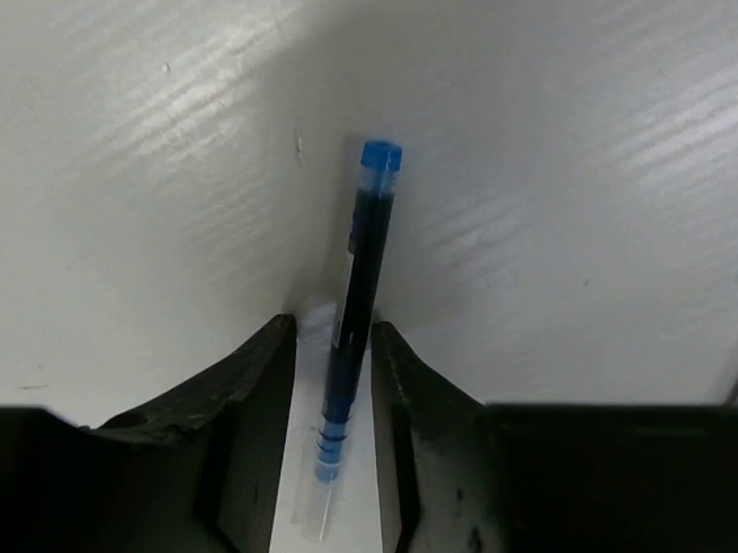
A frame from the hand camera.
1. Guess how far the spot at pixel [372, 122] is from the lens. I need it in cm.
The depth is 12.3 cm.
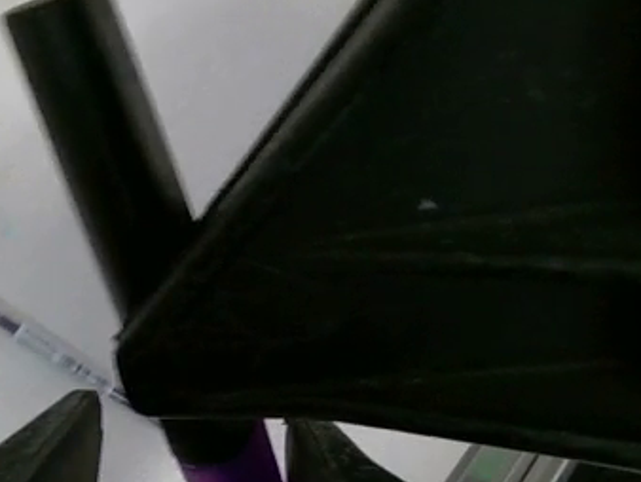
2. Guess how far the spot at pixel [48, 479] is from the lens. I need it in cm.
The depth is 10.5 cm.
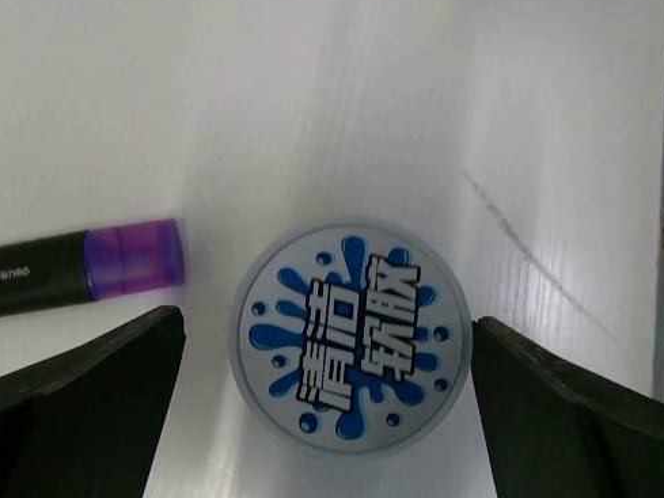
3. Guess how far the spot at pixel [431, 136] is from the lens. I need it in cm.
The depth is 22.8 cm.
